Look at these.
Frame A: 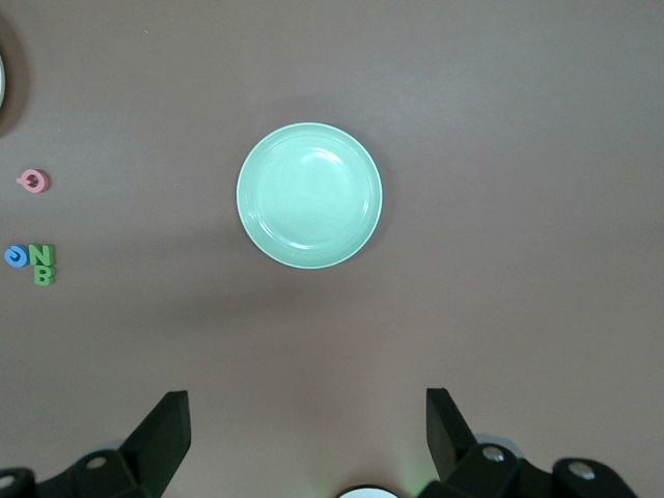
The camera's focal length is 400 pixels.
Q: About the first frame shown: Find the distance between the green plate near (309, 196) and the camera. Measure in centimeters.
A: 56.9 cm.
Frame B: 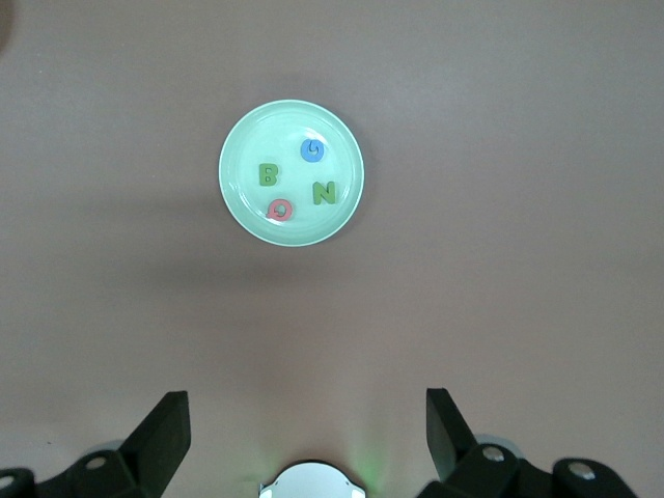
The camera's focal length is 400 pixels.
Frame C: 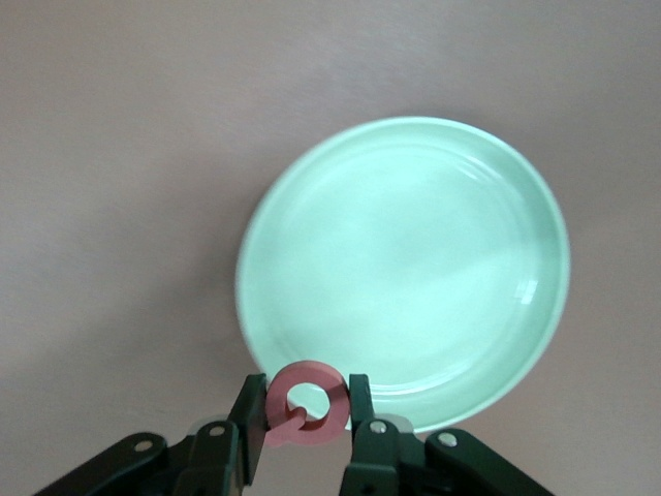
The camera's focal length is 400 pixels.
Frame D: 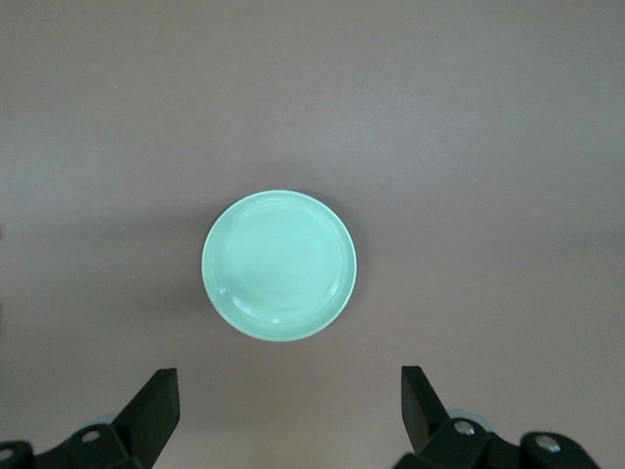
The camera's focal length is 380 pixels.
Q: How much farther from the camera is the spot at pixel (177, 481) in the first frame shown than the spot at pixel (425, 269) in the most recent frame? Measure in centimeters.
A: 16.8 cm.
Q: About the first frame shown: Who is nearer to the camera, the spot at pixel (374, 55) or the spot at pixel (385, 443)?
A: The spot at pixel (374, 55).
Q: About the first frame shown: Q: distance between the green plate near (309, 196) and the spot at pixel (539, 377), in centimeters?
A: 45.7 cm.
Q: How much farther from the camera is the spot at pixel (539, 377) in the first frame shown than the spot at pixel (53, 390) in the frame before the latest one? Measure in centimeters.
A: 37.0 cm.
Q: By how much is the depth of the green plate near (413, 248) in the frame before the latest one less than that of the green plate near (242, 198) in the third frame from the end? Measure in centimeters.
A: 31.7 cm.
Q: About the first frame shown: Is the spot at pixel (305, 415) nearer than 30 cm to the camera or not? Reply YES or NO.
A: NO.
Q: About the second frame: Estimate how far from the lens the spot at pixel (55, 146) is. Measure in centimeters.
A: 56.1 cm.
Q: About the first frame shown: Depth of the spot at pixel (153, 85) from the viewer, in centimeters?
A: 54.1 cm.
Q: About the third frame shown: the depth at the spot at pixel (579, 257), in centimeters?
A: 27.1 cm.
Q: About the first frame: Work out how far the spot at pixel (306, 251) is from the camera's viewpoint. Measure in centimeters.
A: 58.1 cm.
